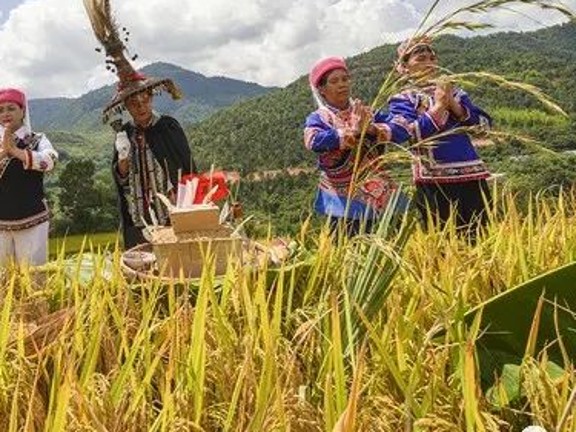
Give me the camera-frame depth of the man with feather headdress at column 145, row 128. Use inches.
170.9 in.
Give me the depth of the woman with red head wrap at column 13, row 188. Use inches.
166.5 in.
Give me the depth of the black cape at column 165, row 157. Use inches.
170.1 in.
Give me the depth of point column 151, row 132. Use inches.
171.2 in.
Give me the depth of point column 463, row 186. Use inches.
157.1 in.
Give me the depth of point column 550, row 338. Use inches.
63.2 in.
